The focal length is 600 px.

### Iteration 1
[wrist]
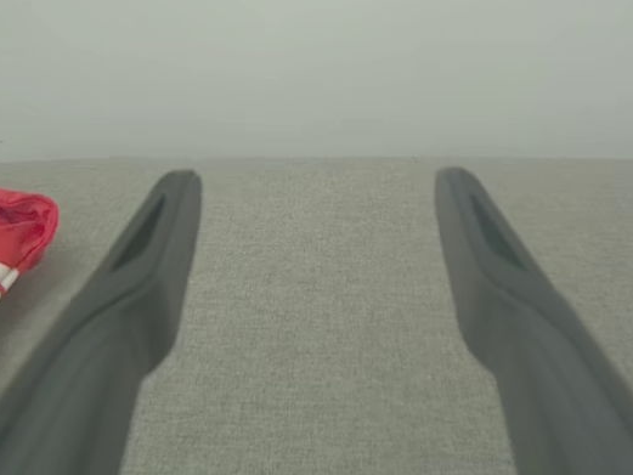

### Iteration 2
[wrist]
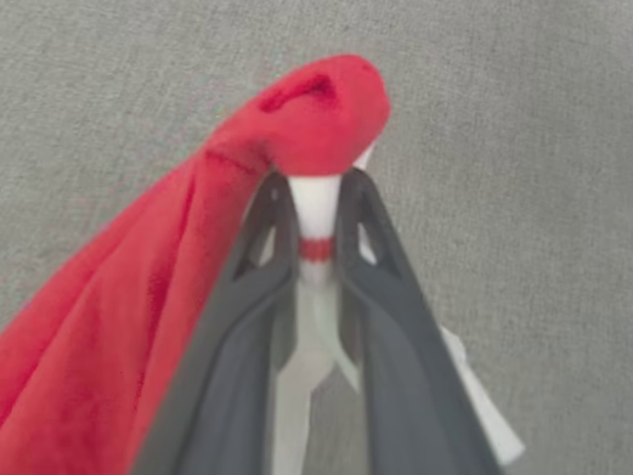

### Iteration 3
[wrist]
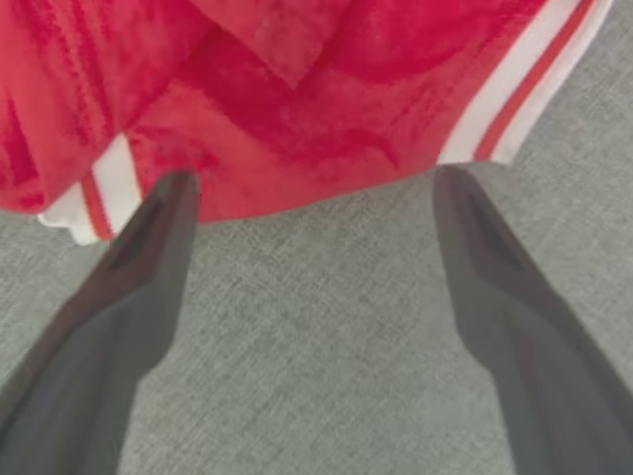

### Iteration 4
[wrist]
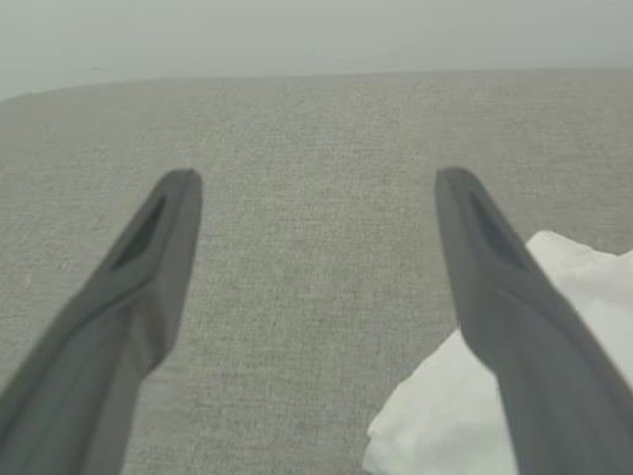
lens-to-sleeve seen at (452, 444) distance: 8.2 in
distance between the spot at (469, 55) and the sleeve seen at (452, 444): 20.6 in
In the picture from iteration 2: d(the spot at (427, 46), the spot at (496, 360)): 5.6 in
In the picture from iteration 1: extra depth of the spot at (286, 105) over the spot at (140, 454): 16.0 in
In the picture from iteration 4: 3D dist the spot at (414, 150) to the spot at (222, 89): 7.5 in
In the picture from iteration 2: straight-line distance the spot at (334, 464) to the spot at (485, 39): 7.8 in
